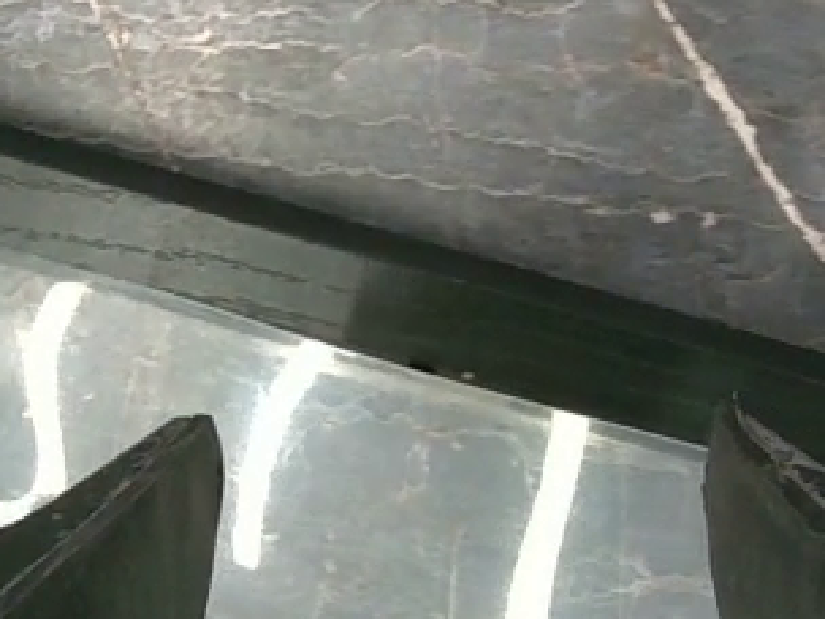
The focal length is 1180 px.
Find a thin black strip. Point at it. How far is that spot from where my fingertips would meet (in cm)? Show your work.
Where the fingertips would meet: pixel (459, 440), depth ≈ 15.0 cm
Thin black strip: pixel (601, 357), depth ≈ 18.6 cm
Forward = object depth - fingertip depth = 18.6 - 15.0 = 3.6 cm
Right of the fingertips ≈ 2.2 cm
Down from the fingertips ≈ -0.9 cm
Total distance = √(forward² + right² + down²) = √(3.6² + 2.2² + (-0.9)²) = 4.3 cm
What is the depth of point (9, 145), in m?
0.192
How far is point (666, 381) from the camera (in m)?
0.185
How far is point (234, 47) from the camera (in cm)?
18.2
